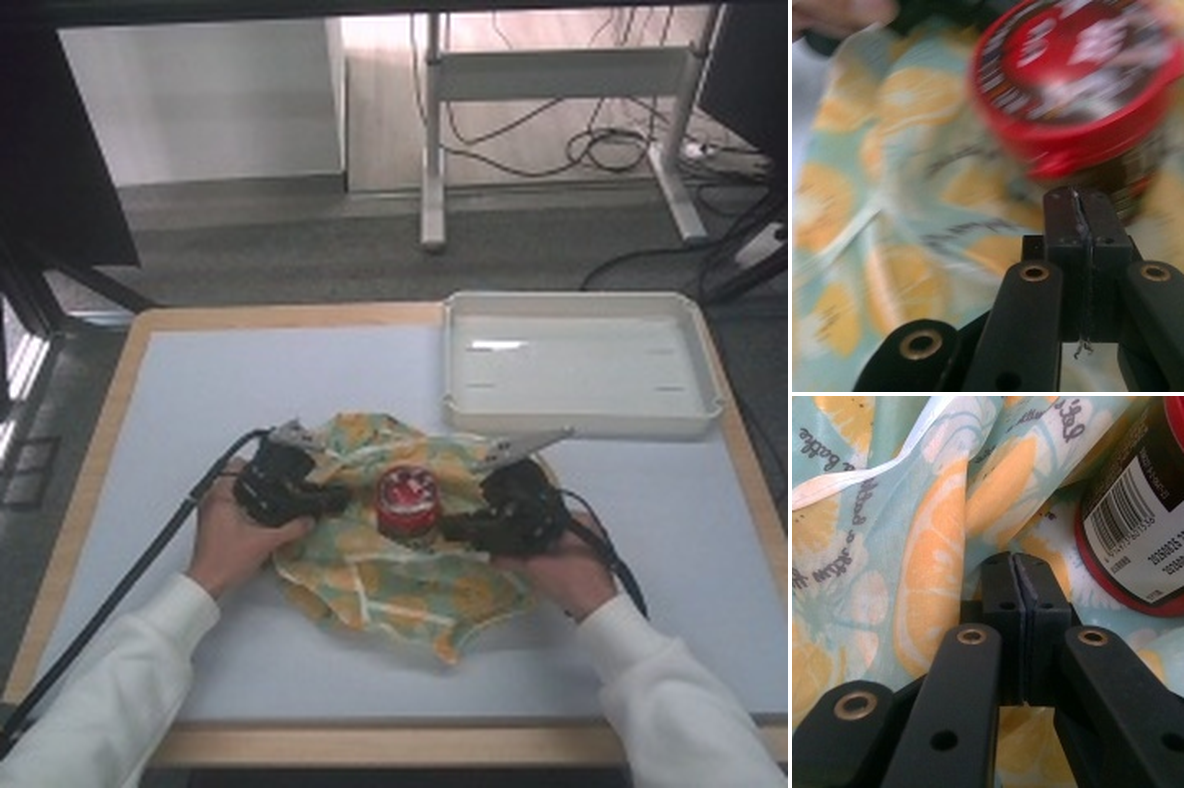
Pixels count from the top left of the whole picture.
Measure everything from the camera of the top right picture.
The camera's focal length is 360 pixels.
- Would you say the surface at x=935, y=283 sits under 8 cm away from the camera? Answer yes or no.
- no
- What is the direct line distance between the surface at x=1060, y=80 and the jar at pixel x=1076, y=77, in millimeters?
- approximately 5 mm
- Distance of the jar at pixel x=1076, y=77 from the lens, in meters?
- approximately 0.096 m
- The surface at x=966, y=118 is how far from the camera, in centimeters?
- approximately 16.5 cm
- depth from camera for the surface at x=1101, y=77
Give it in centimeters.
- approximately 9.4 cm
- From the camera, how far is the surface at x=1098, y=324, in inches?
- approximately 2.9 in
